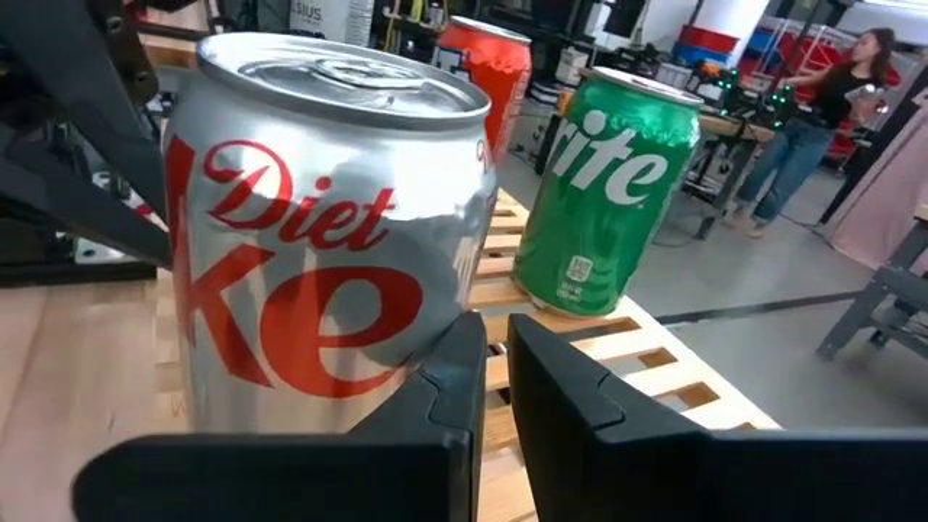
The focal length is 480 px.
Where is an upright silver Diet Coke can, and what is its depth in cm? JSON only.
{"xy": [326, 247], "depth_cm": 7.5}
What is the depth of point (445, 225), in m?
0.083
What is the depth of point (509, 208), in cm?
38.1
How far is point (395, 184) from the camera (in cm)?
7.5
